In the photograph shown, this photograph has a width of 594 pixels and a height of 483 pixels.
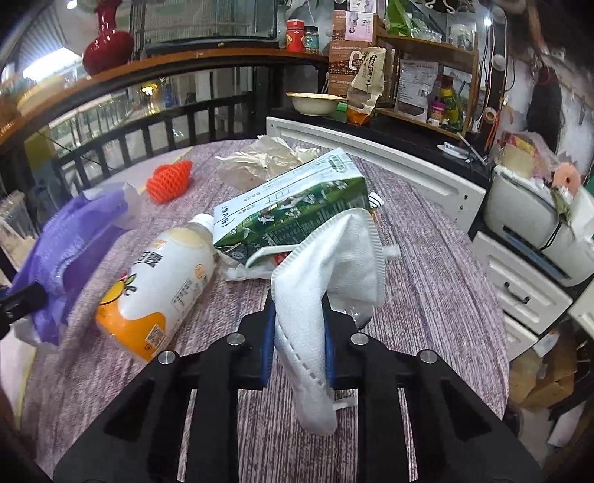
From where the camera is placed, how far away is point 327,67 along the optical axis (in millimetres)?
835

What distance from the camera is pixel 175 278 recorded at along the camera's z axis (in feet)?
0.503

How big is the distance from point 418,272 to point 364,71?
0.621 m

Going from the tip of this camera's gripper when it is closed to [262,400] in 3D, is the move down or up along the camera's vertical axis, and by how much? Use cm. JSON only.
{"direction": "down", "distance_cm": 7.4}

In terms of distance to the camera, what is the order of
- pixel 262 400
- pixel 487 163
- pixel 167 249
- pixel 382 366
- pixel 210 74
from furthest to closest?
pixel 210 74
pixel 487 163
pixel 167 249
pixel 262 400
pixel 382 366

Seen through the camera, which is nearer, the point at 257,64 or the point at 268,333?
the point at 268,333

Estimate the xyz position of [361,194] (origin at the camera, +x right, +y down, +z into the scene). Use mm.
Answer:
(44, -32, 154)

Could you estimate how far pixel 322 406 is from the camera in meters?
0.081

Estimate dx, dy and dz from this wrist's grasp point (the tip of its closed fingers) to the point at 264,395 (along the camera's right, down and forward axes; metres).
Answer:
(-0.025, 0.072, 0.003)

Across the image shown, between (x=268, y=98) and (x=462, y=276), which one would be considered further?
(x=268, y=98)

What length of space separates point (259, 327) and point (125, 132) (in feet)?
4.352

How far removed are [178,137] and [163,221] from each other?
113.6 centimetres

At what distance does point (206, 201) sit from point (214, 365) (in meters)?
0.294

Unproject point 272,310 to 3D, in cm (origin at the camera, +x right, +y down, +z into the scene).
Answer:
(-1.2, 3.2, 10.1)

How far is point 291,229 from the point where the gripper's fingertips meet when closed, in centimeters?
5.8

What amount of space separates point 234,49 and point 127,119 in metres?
0.752

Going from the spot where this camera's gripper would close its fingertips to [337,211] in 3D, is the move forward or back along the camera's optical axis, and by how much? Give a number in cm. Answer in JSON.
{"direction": "forward", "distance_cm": 3.1}

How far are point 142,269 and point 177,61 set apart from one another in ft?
2.245

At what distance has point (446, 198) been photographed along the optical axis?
488mm

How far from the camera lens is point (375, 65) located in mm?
465

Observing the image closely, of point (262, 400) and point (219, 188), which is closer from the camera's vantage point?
point (262, 400)

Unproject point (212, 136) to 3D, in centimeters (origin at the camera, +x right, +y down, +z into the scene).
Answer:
(-54.4, -66.1, 127.3)

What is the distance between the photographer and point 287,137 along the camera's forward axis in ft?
2.554

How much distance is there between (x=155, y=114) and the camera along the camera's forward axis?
921 millimetres

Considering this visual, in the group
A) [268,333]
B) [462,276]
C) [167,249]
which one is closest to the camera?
[268,333]

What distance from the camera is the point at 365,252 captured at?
0.409ft

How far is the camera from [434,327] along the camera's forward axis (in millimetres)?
172
